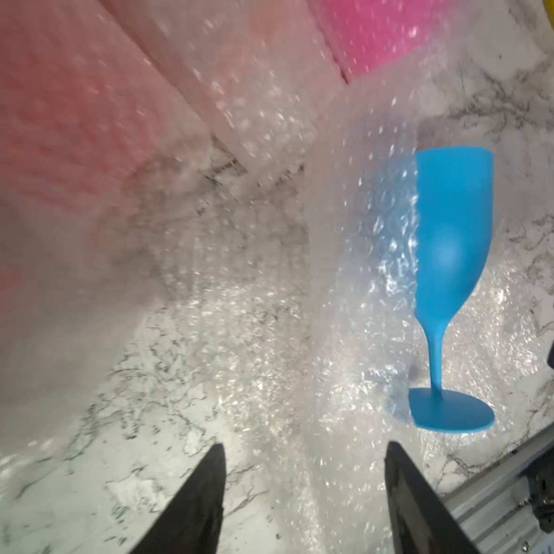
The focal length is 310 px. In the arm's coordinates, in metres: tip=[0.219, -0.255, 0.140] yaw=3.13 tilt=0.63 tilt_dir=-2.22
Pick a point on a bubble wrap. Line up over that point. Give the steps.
Bubble wrap: pixel (244, 56)
Going straight down, the gripper lands at: (223, 364)
Gap right in the picture: about -0.003 m
Gap up in the picture: about 0.156 m
Picture right, in the arm's axes = (cos(yaw), sin(yaw)) = (cos(3.13), sin(3.13)) = (-1.000, 0.012)
Picture up, in the arm's axes = (-sin(yaw), cos(yaw)) = (-0.012, -1.000)
Move = gap right * picture right + gap up * picture up = -0.003 * (-1.000, 0.012) + 0.156 * (-0.012, -1.000) = (0.001, -0.156) m
New position = tip + move = (0.219, -0.255) + (0.001, -0.156) = (0.220, -0.411) m
Distance to move = sqrt(0.001^2 + (-0.156)^2) = 0.156 m
Lined up already (within 0.02 m)? 0.156 >= 0.02, so no
